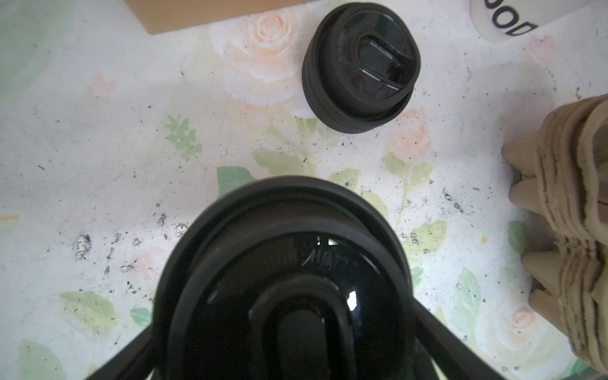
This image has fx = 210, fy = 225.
what move, relative to the hand itself, reaches the cardboard box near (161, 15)
In cm, please. A rough figure will do. Leave out the unit. Positive means right and up and forward. -> -10, 12, 12
